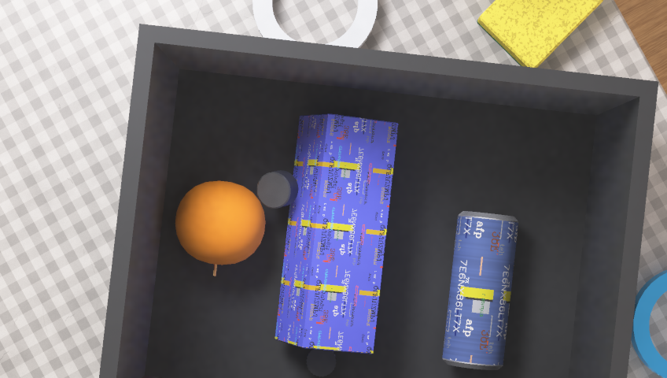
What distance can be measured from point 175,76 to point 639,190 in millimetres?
432

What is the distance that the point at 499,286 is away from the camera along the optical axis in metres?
1.493

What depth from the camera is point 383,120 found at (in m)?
1.545

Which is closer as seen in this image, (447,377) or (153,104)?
(153,104)

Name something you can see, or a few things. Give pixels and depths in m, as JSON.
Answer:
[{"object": "cylinder", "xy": [277, 189], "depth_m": 1.490}, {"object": "cap", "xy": [321, 361], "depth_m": 1.524}]

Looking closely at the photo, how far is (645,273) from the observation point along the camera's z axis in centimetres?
154.5

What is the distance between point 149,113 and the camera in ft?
4.433

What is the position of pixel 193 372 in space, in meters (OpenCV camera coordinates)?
(-0.124, 0.162, 1.540)

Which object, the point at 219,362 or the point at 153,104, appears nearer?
the point at 153,104

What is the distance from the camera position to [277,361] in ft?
5.052

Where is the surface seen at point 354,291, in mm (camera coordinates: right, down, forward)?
(18, 87, 1466)

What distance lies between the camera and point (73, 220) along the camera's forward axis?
1.546 m

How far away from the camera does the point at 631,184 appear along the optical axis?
4.353 feet

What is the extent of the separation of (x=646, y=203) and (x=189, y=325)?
0.421m

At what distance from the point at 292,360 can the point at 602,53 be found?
38.8 centimetres

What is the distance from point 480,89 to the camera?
141.8cm

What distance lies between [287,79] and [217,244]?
0.165 metres

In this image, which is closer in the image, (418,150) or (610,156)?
(610,156)
